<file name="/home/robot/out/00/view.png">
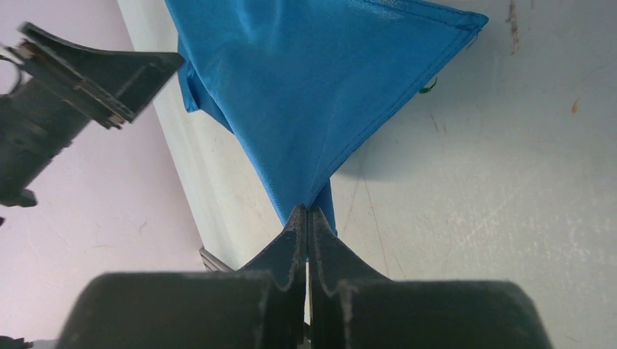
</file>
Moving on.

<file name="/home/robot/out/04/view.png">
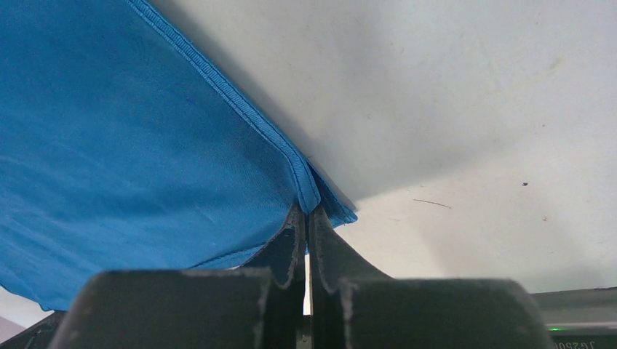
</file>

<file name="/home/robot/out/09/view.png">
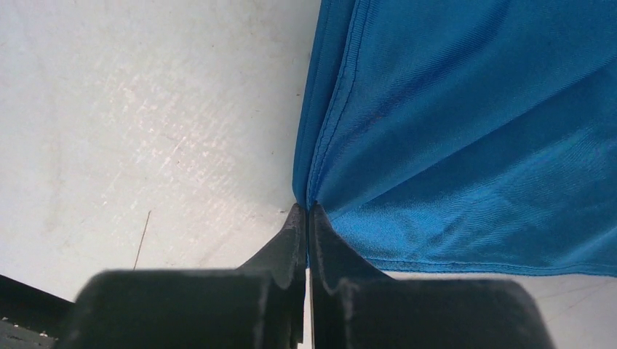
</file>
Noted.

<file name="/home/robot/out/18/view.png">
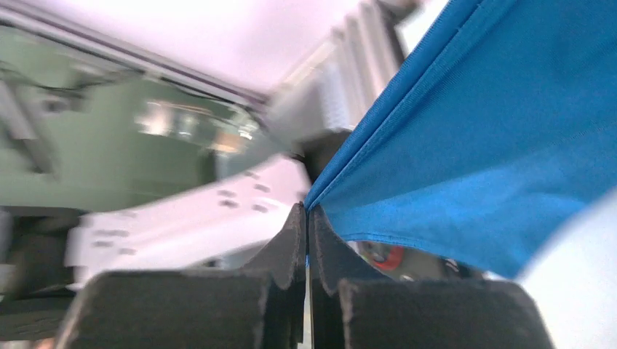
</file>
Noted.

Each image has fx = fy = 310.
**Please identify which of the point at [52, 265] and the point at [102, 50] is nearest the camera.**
The point at [52, 265], it seems.

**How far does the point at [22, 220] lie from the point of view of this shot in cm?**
It's roughly 25.2 cm from the lens.

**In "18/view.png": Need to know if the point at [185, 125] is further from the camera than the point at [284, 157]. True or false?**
True.

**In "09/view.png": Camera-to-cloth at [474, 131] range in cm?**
The camera is 14.4 cm from the cloth at [474, 131].

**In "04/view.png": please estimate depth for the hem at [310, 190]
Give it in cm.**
13.9 cm from the camera.

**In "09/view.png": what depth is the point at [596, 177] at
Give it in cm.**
Estimated at 16.6 cm.

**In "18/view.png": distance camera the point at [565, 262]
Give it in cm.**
Close to 24.3 cm.

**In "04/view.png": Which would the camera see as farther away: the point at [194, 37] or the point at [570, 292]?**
It's the point at [570, 292].

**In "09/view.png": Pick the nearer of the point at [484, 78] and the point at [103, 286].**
That would be the point at [103, 286].

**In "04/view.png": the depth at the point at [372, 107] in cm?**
Looks like 10.7 cm.

